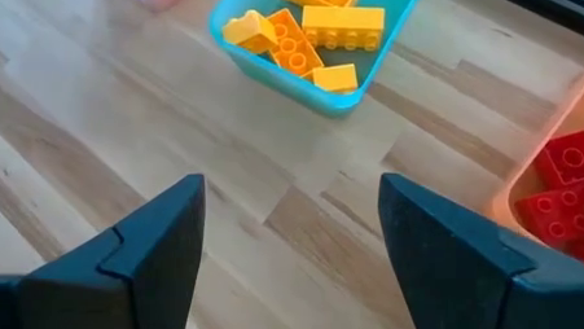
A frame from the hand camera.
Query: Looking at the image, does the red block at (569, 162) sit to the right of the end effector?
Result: Yes.
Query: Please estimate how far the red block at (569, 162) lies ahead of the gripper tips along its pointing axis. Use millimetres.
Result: 164
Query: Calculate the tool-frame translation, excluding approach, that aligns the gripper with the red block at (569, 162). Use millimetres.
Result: right by 204 and down by 73
